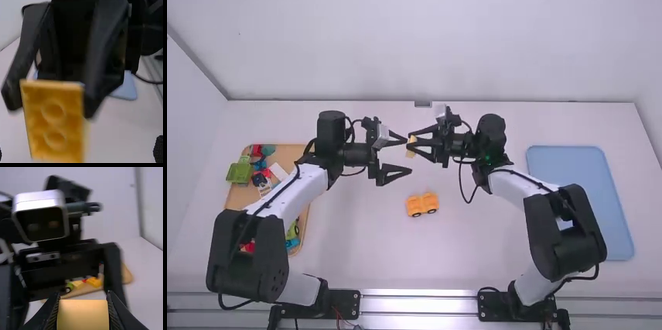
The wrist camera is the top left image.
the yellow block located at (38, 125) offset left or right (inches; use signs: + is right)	-0.7
